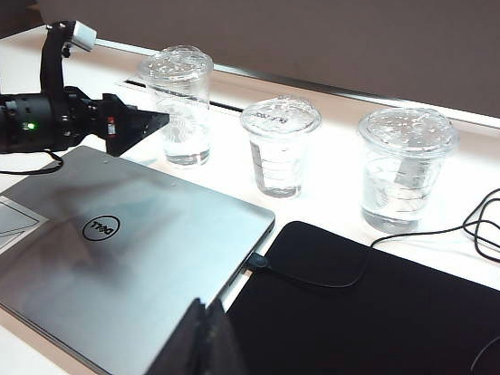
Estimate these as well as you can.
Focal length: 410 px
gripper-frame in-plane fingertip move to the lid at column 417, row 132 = Right 6.8 inches, then down 4.6 inches.
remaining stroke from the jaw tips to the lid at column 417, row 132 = 12.2 inches.
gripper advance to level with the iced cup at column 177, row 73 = 16.4 inches.
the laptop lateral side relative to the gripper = Left.
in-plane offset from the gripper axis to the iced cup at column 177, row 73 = Left 3.4 inches, then down 3.7 inches.
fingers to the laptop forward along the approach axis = 9.9 inches.
